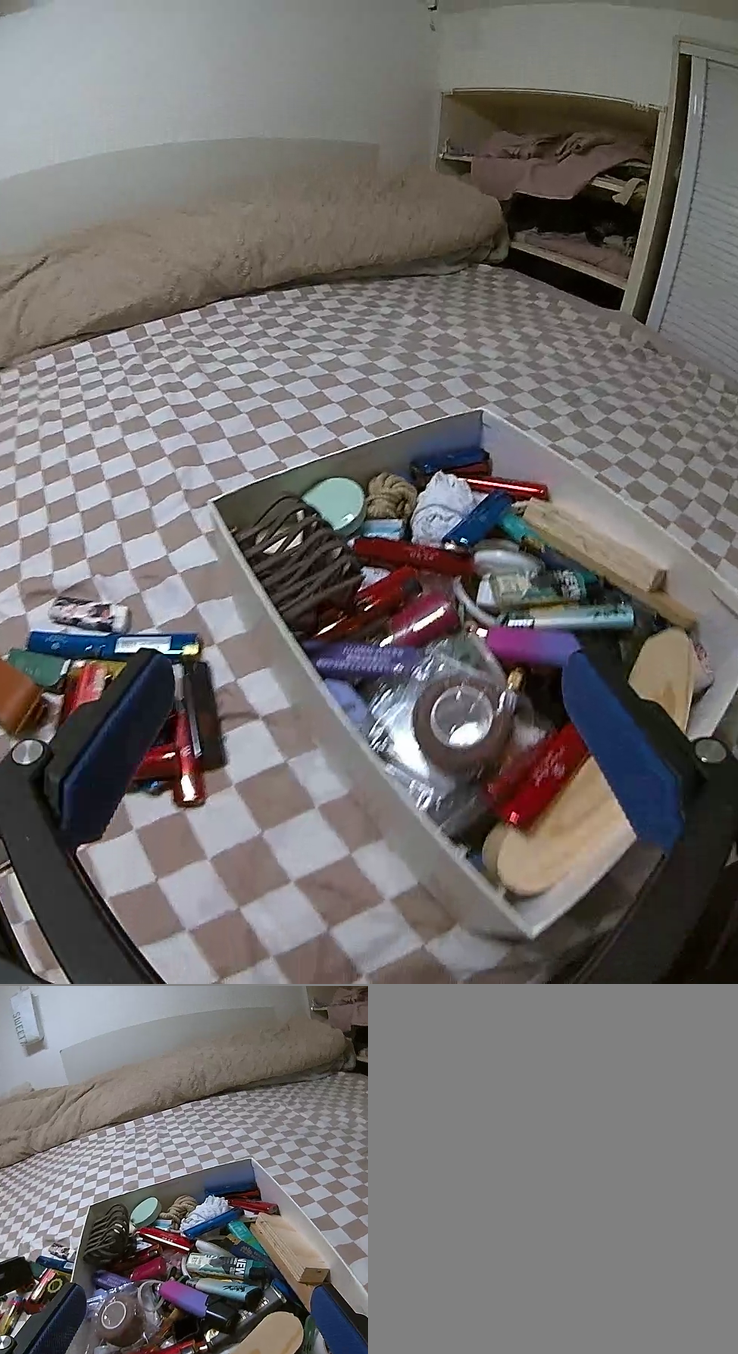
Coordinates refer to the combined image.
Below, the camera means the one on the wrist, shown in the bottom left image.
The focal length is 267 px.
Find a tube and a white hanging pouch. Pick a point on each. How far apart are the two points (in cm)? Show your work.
Tube: pixel (232, 1267), depth ≈ 26.3 cm
White hanging pouch: pixel (27, 1025), depth ≈ 83.7 cm
Difference in the image plane ≈ 126.0 cm
Depth difference = 83.7 - 26.3 = 57.4 cm
Distance = √(difference in the image plane² + depth difference²) = √(126.0² + 57.4²) = 138.5 cm
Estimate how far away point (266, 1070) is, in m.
0.96
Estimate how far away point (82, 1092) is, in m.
1.03
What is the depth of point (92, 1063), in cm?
111.9
